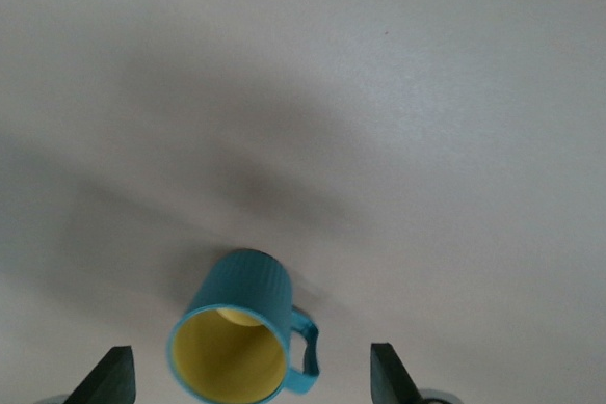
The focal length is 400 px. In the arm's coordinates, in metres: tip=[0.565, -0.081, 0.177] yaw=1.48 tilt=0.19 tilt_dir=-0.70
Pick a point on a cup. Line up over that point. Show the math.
Cup: pixel (229, 344)
Going straight down, the gripper lands at: (286, 221)
Error right in the image ~ -0.044 m
Error up in the image ~ -0.096 m
Image right, in the arm's axes = (cos(yaw), sin(yaw)) = (cos(1.48), sin(1.48)) = (0.091, 0.996)
Image up, in the arm's axes = (-sin(yaw), cos(yaw)) = (-0.996, 0.091)
Move = error right * image right + error up * image up = -0.044 * (0.091, 0.996) + (-0.096) * (-0.996, 0.091) = (0.092, -0.053) m
Goal = tip + move = (0.565, -0.081) + (0.092, -0.053) = (0.657, -0.134) m
Distance to move = sqrt(0.092**2 + (-0.053)**2) = 0.106 m
Lined up to begin with (within 0.02 m)? 0.106 >= 0.02, so no
